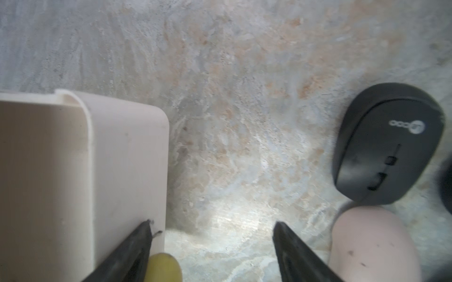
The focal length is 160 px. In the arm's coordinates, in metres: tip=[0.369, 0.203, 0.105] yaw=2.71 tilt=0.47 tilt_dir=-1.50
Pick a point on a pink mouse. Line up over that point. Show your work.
Pink mouse: pixel (374, 244)
Spot straight below the gripper: (235, 183)
Error right in the picture: about 0.112 m
Error up in the picture: about -0.024 m
Picture right, in the arm's axes = (cos(yaw), sin(yaw)) = (cos(2.71), sin(2.71)) = (-0.908, 0.418)
Picture up, in the arm's axes = (-sin(yaw), cos(yaw)) = (-0.418, -0.908)
Move = error right * picture right + error up * picture up = 0.112 * (-0.908, 0.418) + (-0.024) * (-0.418, -0.908) = (-0.092, 0.069) m
New position = tip + move = (0.369, 0.203) + (-0.092, 0.069) = (0.277, 0.272) m
Distance to move = sqrt((-0.092)^2 + 0.069^2) = 0.115 m
Lined up already (within 0.02 m)? 0.115 >= 0.02, so no
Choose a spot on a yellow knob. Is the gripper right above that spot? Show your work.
Yellow knob: pixel (164, 267)
Spot straight below the gripper: (235, 183)
Error right in the picture: about -0.028 m
Error up in the picture: about -0.017 m
Picture right, in the arm's axes = (cos(yaw), sin(yaw)) = (cos(2.71), sin(2.71)) = (-0.908, 0.418)
Picture up, in the arm's axes = (-sin(yaw), cos(yaw)) = (-0.418, -0.908)
Move = error right * picture right + error up * picture up = -0.028 * (-0.908, 0.418) + (-0.017) * (-0.418, -0.908) = (0.033, 0.004) m
New position = tip + move = (0.369, 0.203) + (0.033, 0.004) = (0.402, 0.207) m
Distance to move = sqrt(0.033^2 + 0.004^2) = 0.033 m
Lined up (within 0.02 m)? 0.033 >= 0.02, so no
